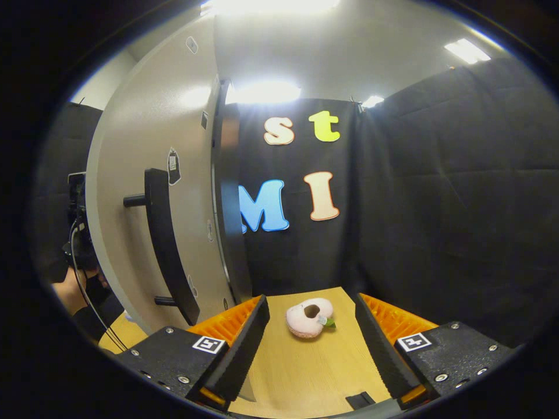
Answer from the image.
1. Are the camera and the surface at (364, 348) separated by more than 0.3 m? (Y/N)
Y
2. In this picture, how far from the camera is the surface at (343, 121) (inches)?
40.3 in
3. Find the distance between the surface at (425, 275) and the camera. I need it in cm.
56.0 cm
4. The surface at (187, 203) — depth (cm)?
25.1 cm
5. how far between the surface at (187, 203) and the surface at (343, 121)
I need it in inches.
44.6 in
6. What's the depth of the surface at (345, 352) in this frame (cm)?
37.8 cm
